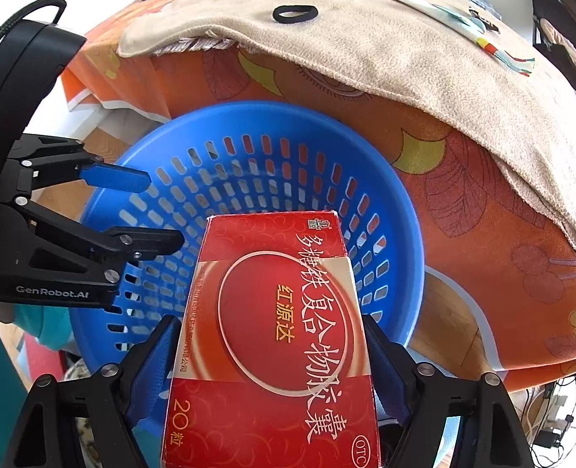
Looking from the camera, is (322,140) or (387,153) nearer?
(387,153)

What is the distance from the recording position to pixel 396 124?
0.136 m

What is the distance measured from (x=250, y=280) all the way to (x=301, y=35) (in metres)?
0.159

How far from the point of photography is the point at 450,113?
109 mm

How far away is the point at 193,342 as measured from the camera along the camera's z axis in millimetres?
88

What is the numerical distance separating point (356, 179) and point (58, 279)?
188 mm

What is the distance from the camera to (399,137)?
14.2 centimetres

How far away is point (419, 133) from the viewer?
12.9cm

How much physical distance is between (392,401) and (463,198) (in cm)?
13.7

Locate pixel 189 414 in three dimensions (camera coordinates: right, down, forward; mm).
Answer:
(-33, 63, 68)

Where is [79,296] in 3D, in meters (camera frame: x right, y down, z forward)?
(-0.085, 0.024, 0.076)

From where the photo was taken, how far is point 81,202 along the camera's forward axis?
488 mm

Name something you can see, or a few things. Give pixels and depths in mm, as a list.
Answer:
- blue basket (404, 205): 142 mm

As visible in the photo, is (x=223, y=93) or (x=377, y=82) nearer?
(x=377, y=82)

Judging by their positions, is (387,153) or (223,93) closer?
(387,153)

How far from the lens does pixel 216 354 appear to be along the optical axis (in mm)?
85

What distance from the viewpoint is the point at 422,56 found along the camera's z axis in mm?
129

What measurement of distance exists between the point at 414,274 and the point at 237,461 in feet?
0.398
